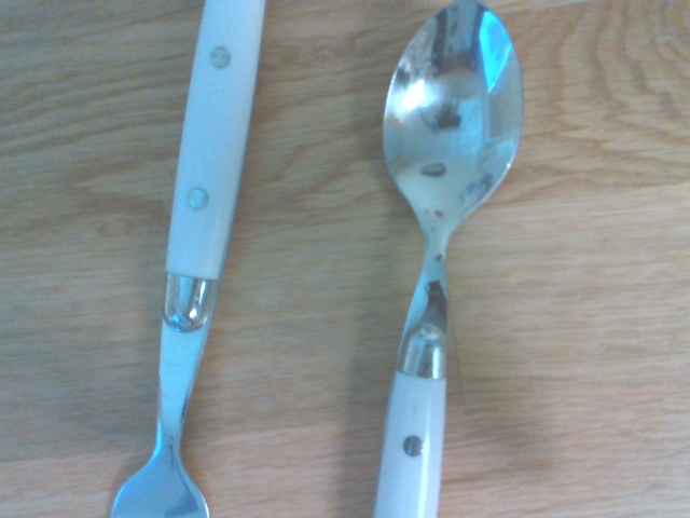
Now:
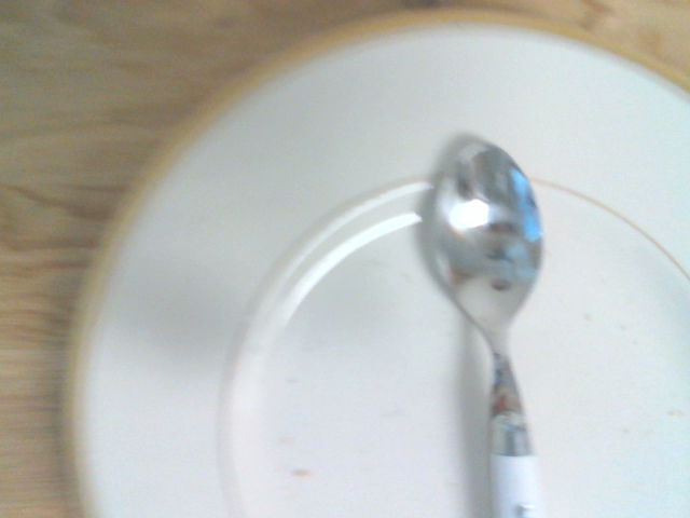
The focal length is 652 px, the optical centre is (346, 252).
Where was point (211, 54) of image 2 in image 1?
out of view
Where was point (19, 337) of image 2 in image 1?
out of view
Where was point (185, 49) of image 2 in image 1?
out of view
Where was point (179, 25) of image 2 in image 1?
out of view
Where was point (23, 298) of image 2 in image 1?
out of view
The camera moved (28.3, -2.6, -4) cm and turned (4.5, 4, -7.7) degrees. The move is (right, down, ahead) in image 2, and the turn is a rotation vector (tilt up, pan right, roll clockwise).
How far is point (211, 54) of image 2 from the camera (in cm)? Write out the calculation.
Match in image 1: out of view, so can't triangulate
Depth by eye ≈ 23.4 cm
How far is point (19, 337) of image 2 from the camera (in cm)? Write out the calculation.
Match in image 1: out of view, so can't triangulate
Depth by eye ≈ 23.0 cm
